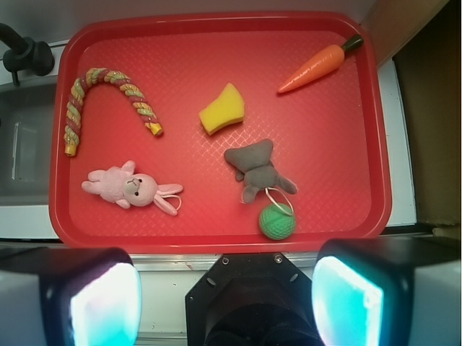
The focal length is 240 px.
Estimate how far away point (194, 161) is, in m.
0.30
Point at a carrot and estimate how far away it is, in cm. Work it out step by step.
Location: (315, 68)
Opposite edges: (313, 56), (326, 74)
Apparent size = √((326 - 313)² + (74 - 56)²) = 22 px
Actual size ≈ 2.9 cm
Depth = focal length · actual size / apparent size = 240 · 2.9 / 22 = 31.6 cm
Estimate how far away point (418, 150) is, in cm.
28.9
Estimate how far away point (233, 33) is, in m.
0.33
